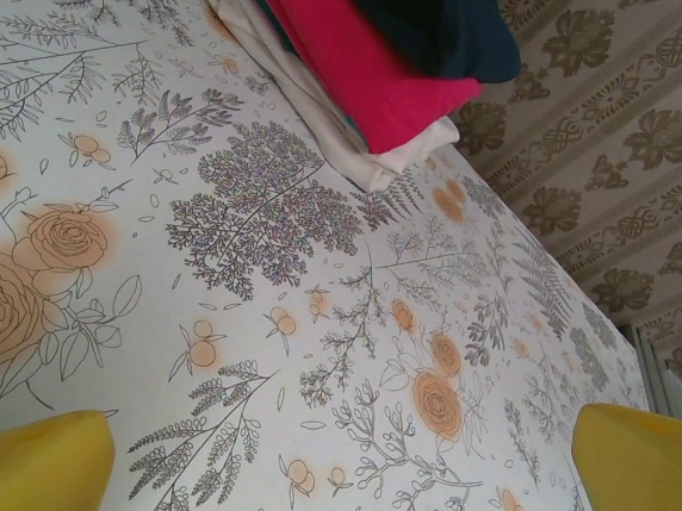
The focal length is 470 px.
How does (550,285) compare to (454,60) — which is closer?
(454,60)

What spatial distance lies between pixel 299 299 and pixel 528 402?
197mm

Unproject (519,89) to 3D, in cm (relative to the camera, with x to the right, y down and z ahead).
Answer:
(20.9, -19.4, 54.6)

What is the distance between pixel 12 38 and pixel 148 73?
65mm

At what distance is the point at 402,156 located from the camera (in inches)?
13.50

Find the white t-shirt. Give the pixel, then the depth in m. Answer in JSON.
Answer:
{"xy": [318, 116], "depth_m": 0.334}

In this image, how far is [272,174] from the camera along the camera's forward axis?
28.0 centimetres

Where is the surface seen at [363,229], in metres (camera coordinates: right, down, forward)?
(0.015, -0.018, 0.312)

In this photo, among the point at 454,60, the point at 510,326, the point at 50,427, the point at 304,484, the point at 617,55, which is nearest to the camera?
the point at 50,427

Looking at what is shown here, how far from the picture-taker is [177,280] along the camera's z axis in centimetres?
19.4

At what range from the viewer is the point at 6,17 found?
0.212m

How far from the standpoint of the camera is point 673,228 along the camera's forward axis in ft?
1.776

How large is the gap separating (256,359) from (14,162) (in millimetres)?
123

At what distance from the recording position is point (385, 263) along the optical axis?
1.006 ft

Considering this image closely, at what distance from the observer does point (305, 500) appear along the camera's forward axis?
17.7 centimetres

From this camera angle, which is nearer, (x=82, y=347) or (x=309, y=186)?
(x=82, y=347)

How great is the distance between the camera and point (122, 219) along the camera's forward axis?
0.634 ft

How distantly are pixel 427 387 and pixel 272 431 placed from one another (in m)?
0.110
